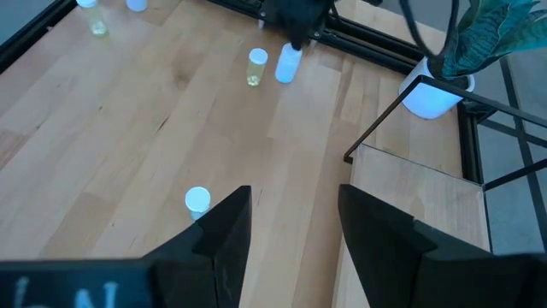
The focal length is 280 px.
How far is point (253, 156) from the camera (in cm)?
40.2
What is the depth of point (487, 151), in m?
1.748
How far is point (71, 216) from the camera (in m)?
0.318
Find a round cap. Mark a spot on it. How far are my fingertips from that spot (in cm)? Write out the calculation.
Where the fingertips would meet: pixel (298, 199), depth ≈ 10.9 cm
Round cap: pixel (198, 196), depth ≈ 29.8 cm
Forward = object depth - fingertip depth = 29.8 - 10.9 = 18.9 cm
Right of the fingertips ≈ -9.0 cm
Down from the fingertips ≈ 2.9 cm
Distance = √(forward² + right² + down²) = √(18.9² + (-9.0)² + 2.9²) = 21.1 cm
